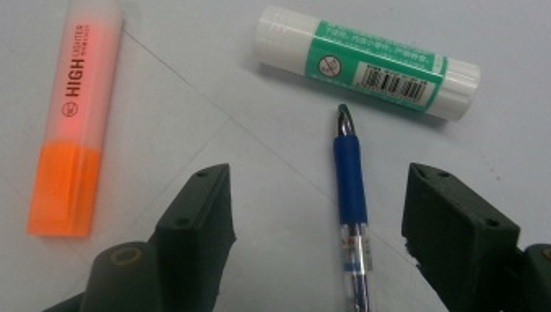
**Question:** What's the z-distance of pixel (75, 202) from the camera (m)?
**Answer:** around 0.154 m

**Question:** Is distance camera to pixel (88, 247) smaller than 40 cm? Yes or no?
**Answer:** yes

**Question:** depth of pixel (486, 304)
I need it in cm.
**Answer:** around 7.1 cm

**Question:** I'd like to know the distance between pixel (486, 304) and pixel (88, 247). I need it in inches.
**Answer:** around 6.2 in

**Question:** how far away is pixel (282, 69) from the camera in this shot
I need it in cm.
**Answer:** around 16.6 cm

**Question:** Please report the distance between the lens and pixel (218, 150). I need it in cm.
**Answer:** around 16.7 cm

